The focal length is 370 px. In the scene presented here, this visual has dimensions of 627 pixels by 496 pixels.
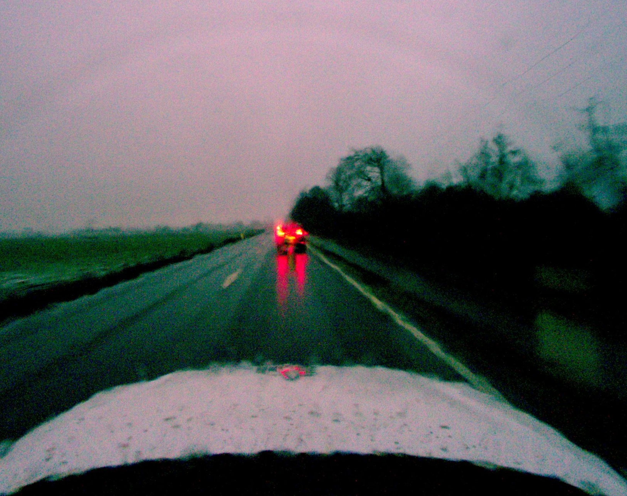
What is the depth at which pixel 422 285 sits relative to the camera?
10.9m

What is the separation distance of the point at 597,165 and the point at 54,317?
1599 inches

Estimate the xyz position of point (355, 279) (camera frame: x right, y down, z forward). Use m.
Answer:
(1.10, 0.85, 10.42)

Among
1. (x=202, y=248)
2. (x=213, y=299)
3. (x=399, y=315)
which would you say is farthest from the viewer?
(x=202, y=248)

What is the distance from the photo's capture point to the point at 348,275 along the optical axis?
11.4 meters

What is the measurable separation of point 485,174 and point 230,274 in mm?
50452

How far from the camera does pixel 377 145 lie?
3932cm

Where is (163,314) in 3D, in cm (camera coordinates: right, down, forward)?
(-278, 120, 669)

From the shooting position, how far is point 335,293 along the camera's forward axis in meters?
8.73

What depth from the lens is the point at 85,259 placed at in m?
34.5

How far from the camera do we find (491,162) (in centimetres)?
5275

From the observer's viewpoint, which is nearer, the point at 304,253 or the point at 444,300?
the point at 444,300

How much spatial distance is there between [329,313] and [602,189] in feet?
98.1

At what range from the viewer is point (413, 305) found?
7879mm

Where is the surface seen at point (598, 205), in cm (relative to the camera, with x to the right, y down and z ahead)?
(1995, -302, 2817)

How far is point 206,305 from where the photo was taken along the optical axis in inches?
285

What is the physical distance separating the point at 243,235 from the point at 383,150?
77.1 feet

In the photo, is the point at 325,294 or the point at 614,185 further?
the point at 614,185

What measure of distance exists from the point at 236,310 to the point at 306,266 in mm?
15509

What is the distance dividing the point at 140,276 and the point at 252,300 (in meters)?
6.83

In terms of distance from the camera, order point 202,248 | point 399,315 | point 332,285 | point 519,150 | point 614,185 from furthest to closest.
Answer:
point 519,150 → point 614,185 → point 202,248 → point 332,285 → point 399,315

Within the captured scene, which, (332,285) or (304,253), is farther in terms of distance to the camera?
(304,253)

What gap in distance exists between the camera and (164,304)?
25.1 ft
